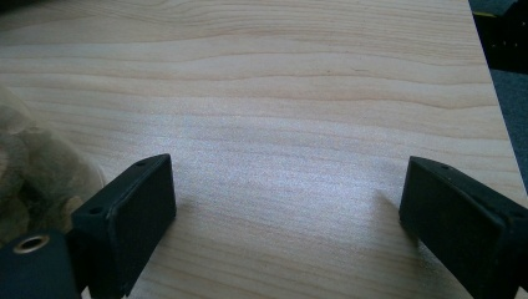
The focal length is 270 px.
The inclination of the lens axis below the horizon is 63 deg.
